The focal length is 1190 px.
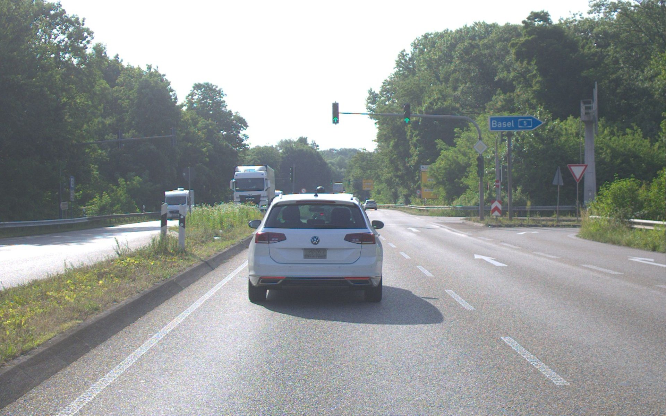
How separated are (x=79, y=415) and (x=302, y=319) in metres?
6.33

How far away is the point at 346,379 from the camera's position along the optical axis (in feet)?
31.7

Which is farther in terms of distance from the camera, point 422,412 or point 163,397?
point 163,397

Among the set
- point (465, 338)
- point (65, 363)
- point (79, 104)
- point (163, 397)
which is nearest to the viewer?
point (163, 397)

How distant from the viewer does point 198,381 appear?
9586 mm

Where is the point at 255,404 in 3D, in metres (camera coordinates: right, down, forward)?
(-0.54, 1.43, 8.54)

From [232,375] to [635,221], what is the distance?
1266 inches

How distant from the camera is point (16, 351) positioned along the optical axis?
9484mm

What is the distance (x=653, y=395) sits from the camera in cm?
902

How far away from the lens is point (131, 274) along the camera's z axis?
708 inches

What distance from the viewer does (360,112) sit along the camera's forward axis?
64423 millimetres

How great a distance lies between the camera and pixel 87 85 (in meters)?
77.9

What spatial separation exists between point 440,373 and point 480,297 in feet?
24.3

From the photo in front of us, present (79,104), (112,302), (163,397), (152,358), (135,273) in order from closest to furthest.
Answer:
1. (163,397)
2. (152,358)
3. (112,302)
4. (135,273)
5. (79,104)

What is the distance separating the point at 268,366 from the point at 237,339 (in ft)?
5.84

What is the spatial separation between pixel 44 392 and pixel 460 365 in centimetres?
364

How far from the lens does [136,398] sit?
8.72 metres

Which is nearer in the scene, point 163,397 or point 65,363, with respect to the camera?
point 163,397

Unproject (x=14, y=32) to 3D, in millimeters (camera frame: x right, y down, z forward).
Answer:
(-15374, -8280, 57671)

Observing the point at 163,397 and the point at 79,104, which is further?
the point at 79,104

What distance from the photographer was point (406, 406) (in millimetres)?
8542

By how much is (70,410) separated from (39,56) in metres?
51.6

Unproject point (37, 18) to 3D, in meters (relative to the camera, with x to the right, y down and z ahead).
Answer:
(-17.64, -11.07, 71.53)
